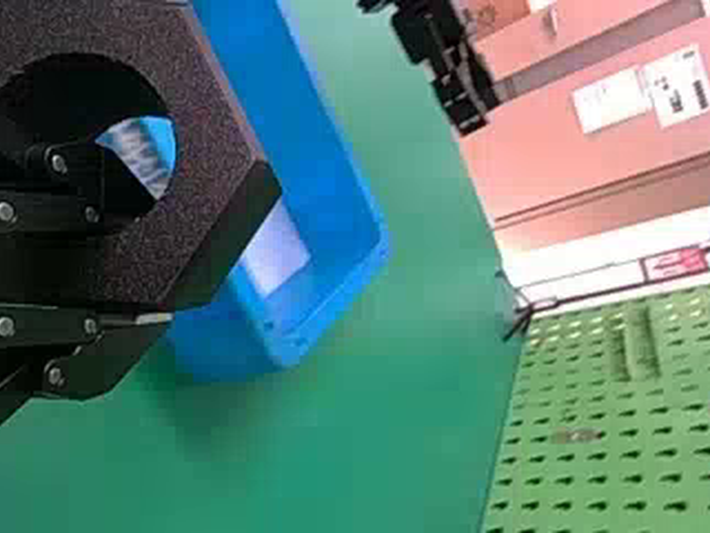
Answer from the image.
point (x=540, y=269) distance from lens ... 243.3 centimeters
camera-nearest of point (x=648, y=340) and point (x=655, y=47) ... point (x=648, y=340)
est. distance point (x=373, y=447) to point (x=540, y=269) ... 208.5 centimeters
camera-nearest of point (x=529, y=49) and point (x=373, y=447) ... point (x=373, y=447)
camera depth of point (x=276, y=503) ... 43.4 centimeters
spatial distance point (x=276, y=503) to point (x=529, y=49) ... 243.3 centimeters
